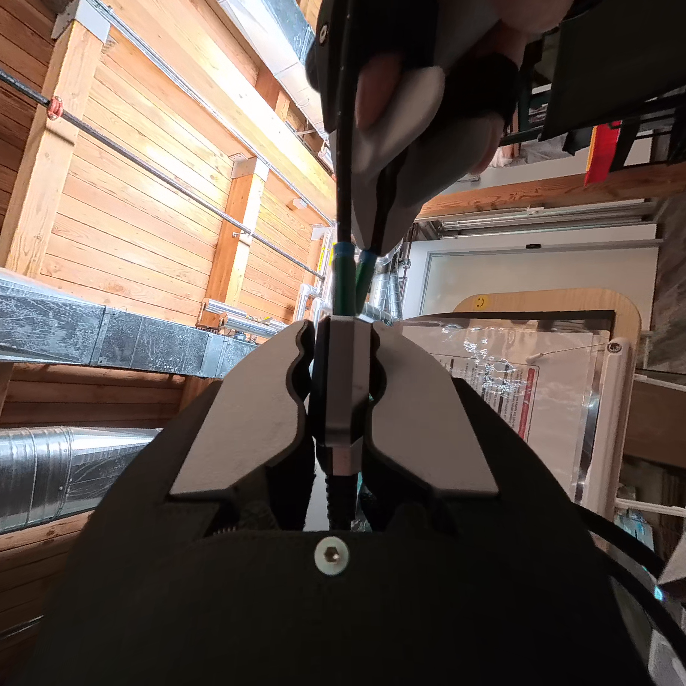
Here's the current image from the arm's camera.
What depth does the camera see the spot at (586, 197) at? Roughly is fine.
Answer: Approximately 8 ft.
Of the spot at (240, 155) and the spot at (550, 352), which sits deeper in the scene?
Answer: Probably the spot at (240, 155).
Please give distance of the spot at (54, 390) from the spot at (240, 155). Roughly is fine.
Answer: That's roughly 8 ft.
